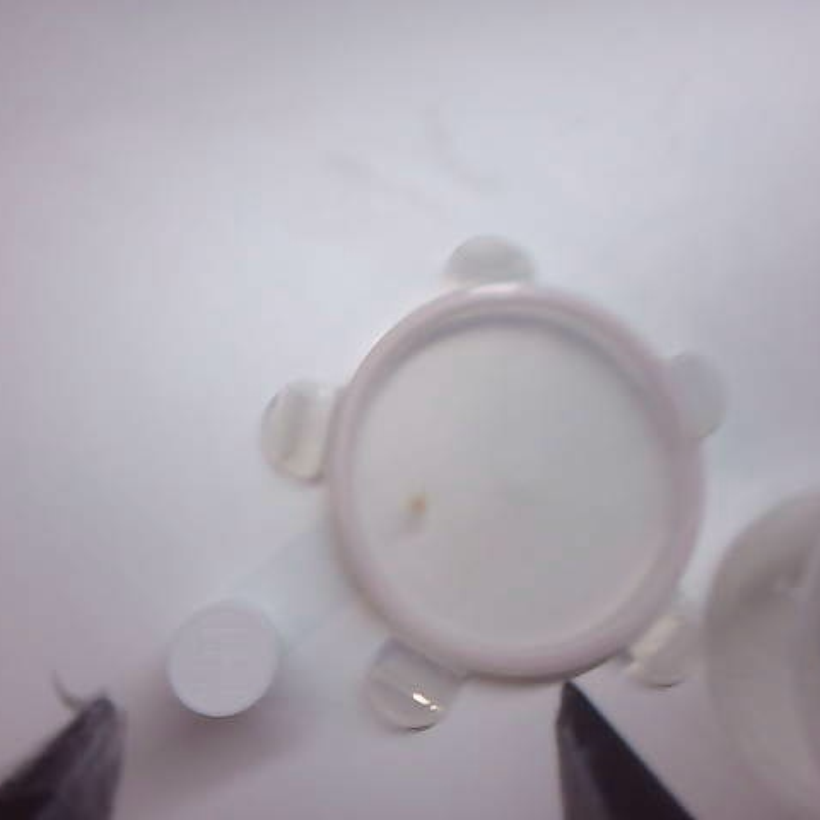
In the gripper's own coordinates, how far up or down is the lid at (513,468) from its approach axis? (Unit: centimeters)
down by 9.7 centimeters
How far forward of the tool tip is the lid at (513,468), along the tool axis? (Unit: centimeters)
approx. 20.5 centimeters
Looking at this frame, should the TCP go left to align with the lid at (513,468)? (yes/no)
no
